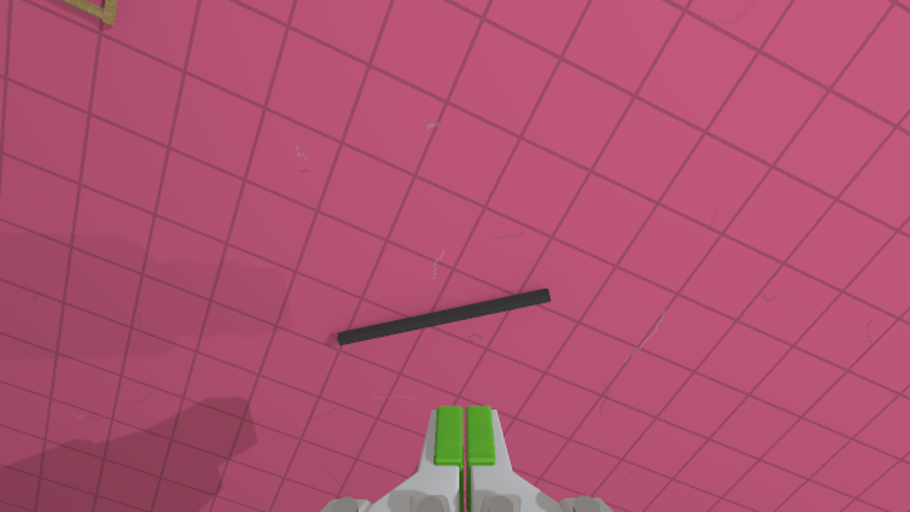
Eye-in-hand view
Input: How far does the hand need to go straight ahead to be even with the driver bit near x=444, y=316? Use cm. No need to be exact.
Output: Approximately 6 centimetres
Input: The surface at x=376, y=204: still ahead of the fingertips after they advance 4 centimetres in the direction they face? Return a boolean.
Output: True
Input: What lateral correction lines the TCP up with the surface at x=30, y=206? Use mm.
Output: 150 millimetres left
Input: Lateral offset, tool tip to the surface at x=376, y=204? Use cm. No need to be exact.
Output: 3 centimetres left
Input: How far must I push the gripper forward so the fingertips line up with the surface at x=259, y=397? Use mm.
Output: Approximately 71 millimetres
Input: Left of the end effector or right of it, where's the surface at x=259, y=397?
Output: Left
